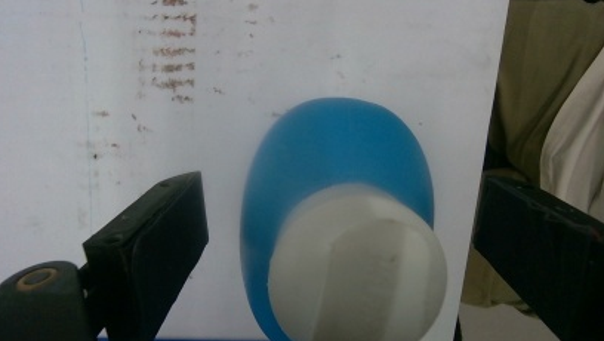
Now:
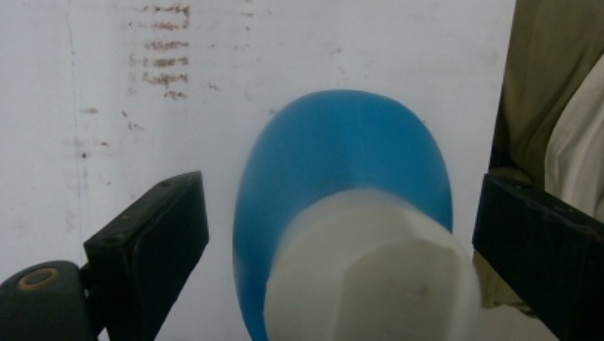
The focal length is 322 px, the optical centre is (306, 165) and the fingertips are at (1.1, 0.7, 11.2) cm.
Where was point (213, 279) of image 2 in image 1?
[217, 276]
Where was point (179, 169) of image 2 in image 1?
[184, 169]
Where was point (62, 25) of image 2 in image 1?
[76, 33]
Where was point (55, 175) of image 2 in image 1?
[68, 175]
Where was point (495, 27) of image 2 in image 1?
[488, 33]
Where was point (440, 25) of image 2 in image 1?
[435, 32]
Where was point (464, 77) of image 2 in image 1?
[458, 82]
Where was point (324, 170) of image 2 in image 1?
[320, 168]
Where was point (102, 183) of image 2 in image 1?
[112, 182]
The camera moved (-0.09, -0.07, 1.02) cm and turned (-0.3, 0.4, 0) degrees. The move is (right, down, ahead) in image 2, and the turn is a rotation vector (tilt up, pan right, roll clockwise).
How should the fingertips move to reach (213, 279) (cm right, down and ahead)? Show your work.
Match in image 1: (217, 276)
Lens distortion: small
With the camera's turn undone = (217, 276) rotated by (0.3, -0.4, 0) degrees = (215, 274)
Disparity in y = 274 - 279 = -5 px, too small to triangulate
Estimated depth: about 24.3 cm
Right of the camera = (x - centre x) * depth / focal length = (213 - 306) * 24.3 / 322 = -7.0 cm
Down from the camera = (y - centre y) * depth / focal length = (279 - 165) * 24.3 / 322 = 8.6 cm
From the fingertips = (right, down, depth) - fingertips = (-7.0, 8.6, 24.3) - (1.1, 0.7, 11.2) = (-8.1, 7.9, 13.1) cm
If I closed now, would that point be between the fingertips? no
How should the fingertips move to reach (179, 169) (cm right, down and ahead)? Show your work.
Match in image 1: (184, 169)
Lens distortion: small
With the camera's turn undone = (184, 169) rotated by (0.3, -0.4, 0) degrees = (181, 167)
Disparity in x = 181 - 179 = 2 px, too small to triangulate
Estimated depth: about 22.8 cm
Right of the camera = (x - centre x) * depth / focal length = (179 - 306) * 22.8 / 322 = -9.0 cm
Down from the camera = (y - centre y) * depth / focal length = (169 - 165) * 22.8 / 322 = 0.3 cm
From the fingertips = (right, down, depth) - fingertips = (-9.0, 0.3, 22.8) - (1.1, 0.7, 11.2) = (-10.1, -0.4, 11.6) cm
If I closed now, would that point be between the fingertips? no
